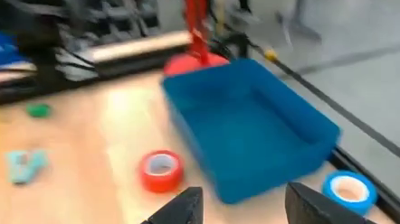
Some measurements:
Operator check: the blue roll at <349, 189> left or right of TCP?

Right

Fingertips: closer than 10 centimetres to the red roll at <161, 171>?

No

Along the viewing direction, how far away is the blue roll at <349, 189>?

38.0 centimetres

